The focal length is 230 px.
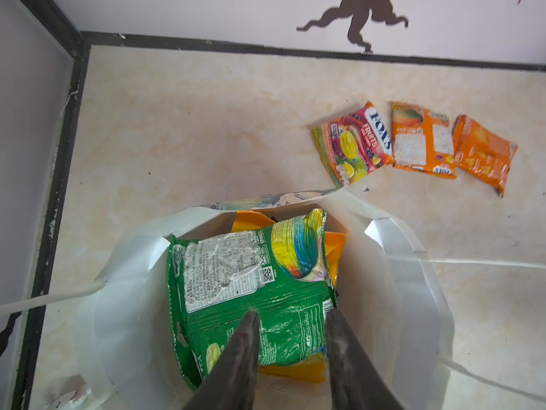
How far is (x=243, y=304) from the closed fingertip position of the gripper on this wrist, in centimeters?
9.5

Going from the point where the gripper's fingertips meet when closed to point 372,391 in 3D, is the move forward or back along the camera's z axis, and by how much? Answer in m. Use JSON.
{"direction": "back", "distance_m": 0.039}

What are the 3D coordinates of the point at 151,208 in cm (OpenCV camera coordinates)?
(-20.7, 0.4, 41.2)

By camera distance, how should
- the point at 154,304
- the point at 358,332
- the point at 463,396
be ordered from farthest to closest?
the point at 463,396 > the point at 358,332 > the point at 154,304

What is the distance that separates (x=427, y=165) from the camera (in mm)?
426

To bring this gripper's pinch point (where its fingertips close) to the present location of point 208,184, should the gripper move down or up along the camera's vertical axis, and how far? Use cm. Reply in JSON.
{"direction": "up", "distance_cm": 8.3}

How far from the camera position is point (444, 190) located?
0.45 metres

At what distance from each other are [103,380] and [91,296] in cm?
4.7

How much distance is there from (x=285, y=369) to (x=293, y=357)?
0.08 m

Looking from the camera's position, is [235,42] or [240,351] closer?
[240,351]

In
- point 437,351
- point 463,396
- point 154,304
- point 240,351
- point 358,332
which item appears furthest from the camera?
point 463,396

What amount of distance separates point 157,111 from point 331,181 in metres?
0.36

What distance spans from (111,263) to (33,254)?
409 millimetres

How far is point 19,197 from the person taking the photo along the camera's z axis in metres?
0.41

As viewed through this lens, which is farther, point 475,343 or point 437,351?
point 475,343

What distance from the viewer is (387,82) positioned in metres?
0.50

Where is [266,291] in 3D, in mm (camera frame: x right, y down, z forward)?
(-4, 65, 188)

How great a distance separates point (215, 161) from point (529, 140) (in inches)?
28.51

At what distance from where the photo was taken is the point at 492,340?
15.61 inches

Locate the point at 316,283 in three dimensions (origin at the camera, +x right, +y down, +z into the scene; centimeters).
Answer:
(3.8, 6.3, 19.9)

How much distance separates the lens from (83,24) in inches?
18.48

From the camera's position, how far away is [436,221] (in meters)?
0.44

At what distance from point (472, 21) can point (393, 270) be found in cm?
62.9

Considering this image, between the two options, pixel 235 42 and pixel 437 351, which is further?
pixel 235 42

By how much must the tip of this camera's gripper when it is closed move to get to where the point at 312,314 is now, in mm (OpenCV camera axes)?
(27, 37, 95)

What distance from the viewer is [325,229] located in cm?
25.8

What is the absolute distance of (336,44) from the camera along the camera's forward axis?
51.2 cm
